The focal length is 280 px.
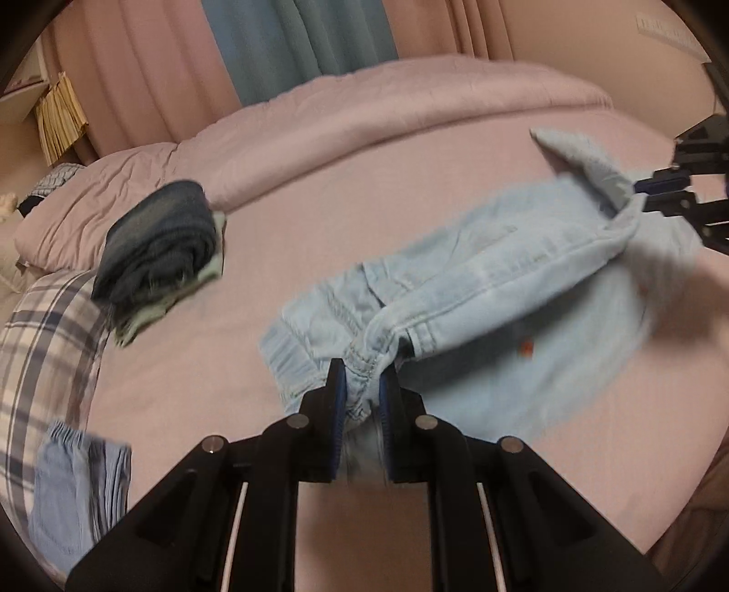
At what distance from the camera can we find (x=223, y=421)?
18.8cm

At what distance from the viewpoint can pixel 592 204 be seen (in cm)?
17.9

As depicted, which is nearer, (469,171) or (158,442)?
(158,442)

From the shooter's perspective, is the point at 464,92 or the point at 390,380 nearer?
the point at 390,380

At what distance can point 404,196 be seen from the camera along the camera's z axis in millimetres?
317

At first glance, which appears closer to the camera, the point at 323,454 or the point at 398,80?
the point at 323,454

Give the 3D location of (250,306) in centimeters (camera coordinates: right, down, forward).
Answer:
(-11.5, 1.0, 26.7)

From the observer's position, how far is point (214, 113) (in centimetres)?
87.1

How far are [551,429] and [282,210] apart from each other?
0.41 m

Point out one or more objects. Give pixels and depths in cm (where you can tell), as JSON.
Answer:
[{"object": "light blue pants", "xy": [492, 291], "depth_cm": 11.3}, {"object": "rolled pink duvet", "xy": [410, 114], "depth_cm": 43.7}, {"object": "plaid pillow", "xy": [41, 345]}, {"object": "pink bed", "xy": [318, 254], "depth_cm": 28.8}]

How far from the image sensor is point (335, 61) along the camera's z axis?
2.770 feet

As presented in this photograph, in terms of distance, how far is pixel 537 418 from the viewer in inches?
4.44

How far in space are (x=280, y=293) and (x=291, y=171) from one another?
0.28 meters

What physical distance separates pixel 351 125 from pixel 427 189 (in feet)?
0.76

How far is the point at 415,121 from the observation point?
1.466 feet

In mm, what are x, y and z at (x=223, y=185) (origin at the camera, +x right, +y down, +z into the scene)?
(-251, -200, 429)

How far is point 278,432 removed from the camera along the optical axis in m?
0.07

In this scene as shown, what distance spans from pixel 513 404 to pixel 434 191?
258 mm
